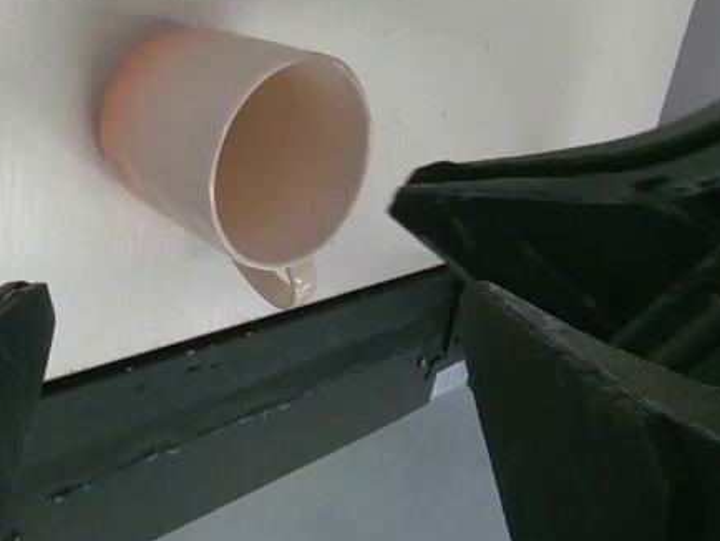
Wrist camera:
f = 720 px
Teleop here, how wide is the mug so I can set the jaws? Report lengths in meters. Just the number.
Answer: 0.079
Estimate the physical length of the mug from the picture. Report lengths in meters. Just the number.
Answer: 0.116
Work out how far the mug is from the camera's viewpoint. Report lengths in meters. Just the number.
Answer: 0.327
